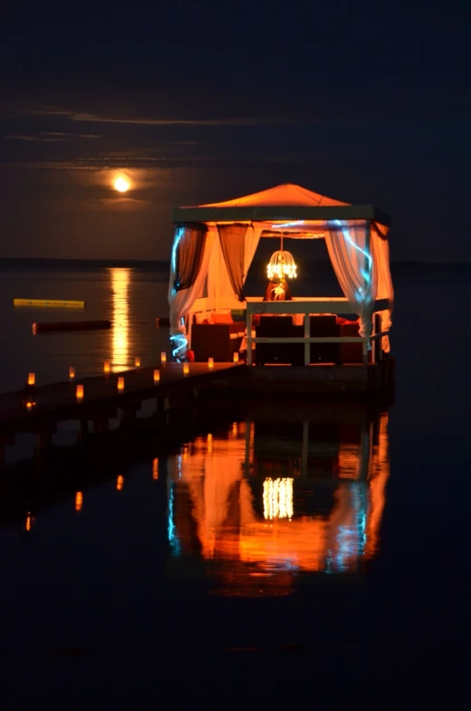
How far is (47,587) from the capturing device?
7535 mm

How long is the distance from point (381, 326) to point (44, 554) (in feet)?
38.2

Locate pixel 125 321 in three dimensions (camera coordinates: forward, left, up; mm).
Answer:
(43688, 3999, 1218)

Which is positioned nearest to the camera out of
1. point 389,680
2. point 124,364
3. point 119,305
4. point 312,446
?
point 389,680

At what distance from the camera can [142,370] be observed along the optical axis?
653 inches

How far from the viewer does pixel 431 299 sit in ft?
221

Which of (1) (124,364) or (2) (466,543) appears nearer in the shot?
(2) (466,543)

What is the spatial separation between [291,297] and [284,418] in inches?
165

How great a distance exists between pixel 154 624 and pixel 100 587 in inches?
34.5

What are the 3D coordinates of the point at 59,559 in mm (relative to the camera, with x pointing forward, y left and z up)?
(8234, 1206, -1396)

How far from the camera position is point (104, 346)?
100.0 feet

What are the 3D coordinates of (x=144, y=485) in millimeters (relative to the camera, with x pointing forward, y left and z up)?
(11000, 833, -1193)

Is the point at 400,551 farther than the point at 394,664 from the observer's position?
Yes

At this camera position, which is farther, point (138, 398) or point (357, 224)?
point (357, 224)

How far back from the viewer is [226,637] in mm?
6605

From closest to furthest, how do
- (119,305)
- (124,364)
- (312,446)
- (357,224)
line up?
(312,446) < (357,224) < (124,364) < (119,305)

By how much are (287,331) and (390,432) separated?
2.78m

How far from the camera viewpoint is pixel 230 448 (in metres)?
13.3

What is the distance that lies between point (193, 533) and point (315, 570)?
141 cm

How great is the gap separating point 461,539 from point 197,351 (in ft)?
31.3

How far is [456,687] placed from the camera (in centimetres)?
601

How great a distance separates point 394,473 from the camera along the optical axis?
12117 millimetres

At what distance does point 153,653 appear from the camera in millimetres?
6344
